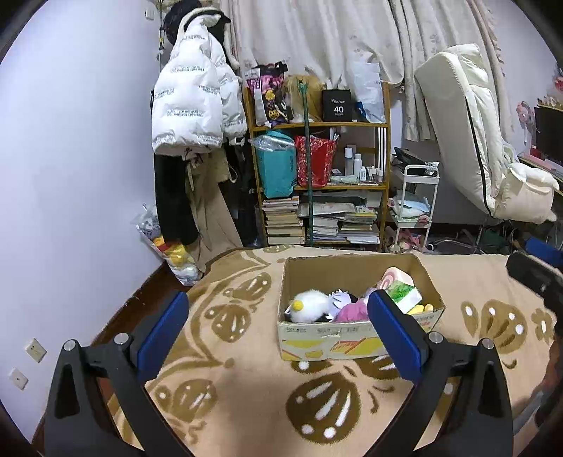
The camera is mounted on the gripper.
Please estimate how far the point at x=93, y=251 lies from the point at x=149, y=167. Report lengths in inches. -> 21.7 in.
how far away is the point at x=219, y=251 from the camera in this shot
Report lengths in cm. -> 119.4 cm.
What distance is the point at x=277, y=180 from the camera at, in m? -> 1.041 m.
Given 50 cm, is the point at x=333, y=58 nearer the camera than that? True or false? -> False.
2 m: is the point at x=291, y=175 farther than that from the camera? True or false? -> False.
